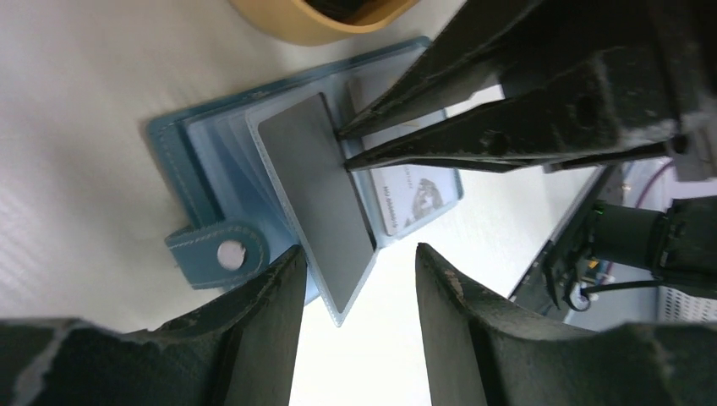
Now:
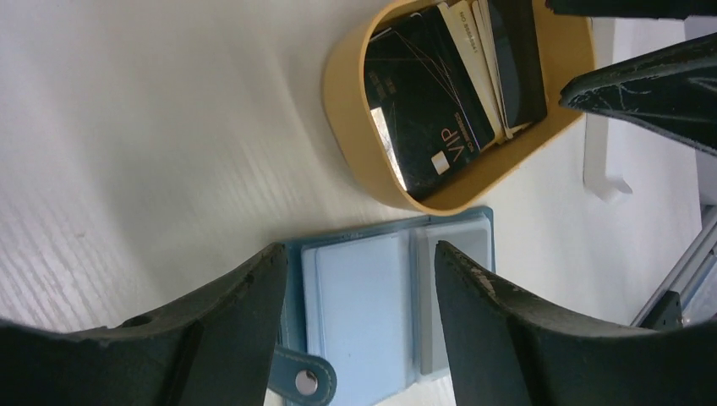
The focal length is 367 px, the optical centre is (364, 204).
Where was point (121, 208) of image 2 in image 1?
out of view
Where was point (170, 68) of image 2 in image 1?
out of view
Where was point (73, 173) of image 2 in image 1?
out of view
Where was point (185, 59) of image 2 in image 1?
out of view
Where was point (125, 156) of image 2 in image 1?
out of view
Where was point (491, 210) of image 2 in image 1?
hidden
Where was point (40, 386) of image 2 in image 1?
on the gripper
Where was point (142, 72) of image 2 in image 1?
out of view
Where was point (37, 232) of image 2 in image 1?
out of view
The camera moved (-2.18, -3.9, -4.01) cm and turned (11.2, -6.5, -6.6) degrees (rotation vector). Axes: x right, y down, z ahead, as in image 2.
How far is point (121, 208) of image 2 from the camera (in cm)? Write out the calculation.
Match in image 1: out of view, so can't triangulate
Depth by eye ≈ 14.2 cm
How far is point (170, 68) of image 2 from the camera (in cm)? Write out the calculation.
Match in image 1: out of view, so can't triangulate
Depth by eye ≈ 14.8 cm
